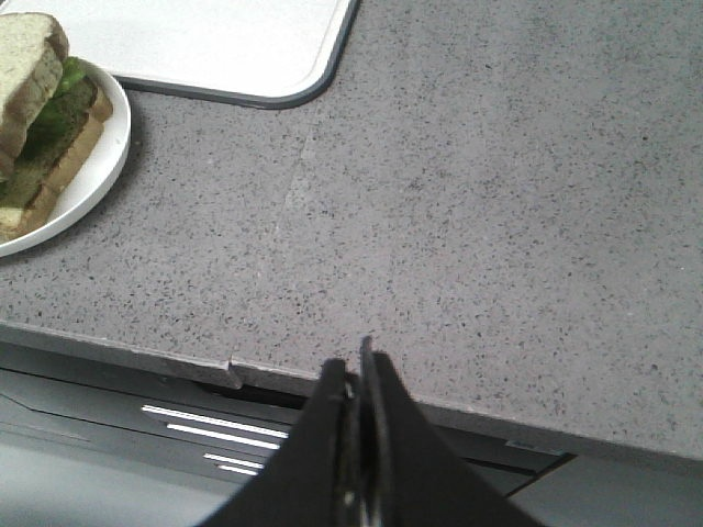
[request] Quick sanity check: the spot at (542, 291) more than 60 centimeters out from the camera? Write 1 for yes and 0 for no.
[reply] 0
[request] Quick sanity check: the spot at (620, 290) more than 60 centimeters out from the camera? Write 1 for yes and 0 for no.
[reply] 0
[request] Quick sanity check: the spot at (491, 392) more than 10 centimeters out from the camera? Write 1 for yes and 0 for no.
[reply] 1
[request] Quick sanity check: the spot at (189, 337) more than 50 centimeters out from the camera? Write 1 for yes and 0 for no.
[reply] 0
